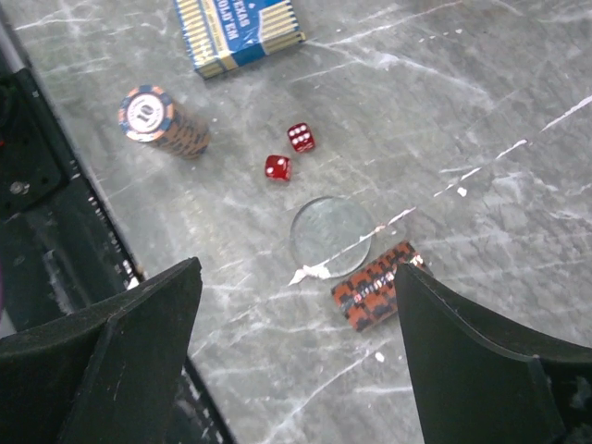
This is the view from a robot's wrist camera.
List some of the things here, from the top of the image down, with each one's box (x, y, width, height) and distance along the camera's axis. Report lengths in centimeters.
- poker chip stack: [118, 85, 92, 74]; 27.4 cm
- red die: [288, 123, 27, 30]; 31.0 cm
- red die: [265, 155, 26, 26]; 31.2 cm
- clear round disc: [290, 196, 85, 82]; 31.8 cm
- brown patterned box: [331, 241, 98, 91]; 27.6 cm

